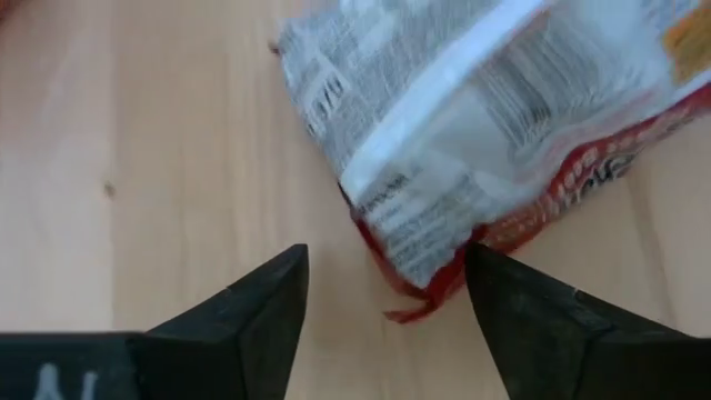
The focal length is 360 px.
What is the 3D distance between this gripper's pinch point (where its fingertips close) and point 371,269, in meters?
0.018

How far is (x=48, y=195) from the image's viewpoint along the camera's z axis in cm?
13.8

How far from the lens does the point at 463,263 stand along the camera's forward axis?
0.350 ft

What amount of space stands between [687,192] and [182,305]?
0.181 m

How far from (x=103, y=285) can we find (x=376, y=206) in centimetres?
10.8

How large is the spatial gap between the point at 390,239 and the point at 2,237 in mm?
149

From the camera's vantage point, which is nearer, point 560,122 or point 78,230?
point 560,122

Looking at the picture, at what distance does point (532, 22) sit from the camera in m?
0.083

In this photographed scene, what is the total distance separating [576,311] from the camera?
0.065m

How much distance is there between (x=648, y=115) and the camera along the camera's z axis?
89mm

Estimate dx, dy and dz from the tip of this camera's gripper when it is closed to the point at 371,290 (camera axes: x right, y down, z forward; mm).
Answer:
(-6, 11, 15)

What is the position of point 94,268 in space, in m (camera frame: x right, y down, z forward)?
(-0.098, 0.024, 0.132)

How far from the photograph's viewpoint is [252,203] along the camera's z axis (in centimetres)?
13.2

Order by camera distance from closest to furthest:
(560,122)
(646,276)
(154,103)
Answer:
(560,122) → (646,276) → (154,103)

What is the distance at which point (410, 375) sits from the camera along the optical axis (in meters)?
0.119

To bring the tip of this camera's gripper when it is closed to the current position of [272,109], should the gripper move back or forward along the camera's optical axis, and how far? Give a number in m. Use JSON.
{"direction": "forward", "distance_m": 0.028}

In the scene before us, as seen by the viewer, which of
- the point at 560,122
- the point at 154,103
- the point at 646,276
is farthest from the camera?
the point at 154,103

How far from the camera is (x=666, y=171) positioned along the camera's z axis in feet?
0.409

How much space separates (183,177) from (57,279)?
0.060 metres

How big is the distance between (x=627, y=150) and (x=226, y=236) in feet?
0.425

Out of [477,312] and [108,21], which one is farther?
[108,21]

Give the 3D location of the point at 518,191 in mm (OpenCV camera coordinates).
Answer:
(41, -3, 91)

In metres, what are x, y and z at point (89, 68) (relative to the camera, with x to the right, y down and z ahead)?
(-0.110, -0.055, 0.145)

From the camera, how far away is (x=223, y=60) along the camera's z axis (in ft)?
0.467

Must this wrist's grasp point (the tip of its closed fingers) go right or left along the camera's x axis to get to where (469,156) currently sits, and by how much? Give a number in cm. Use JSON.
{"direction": "right", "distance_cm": 1.7}

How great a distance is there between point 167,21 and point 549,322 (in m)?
0.170
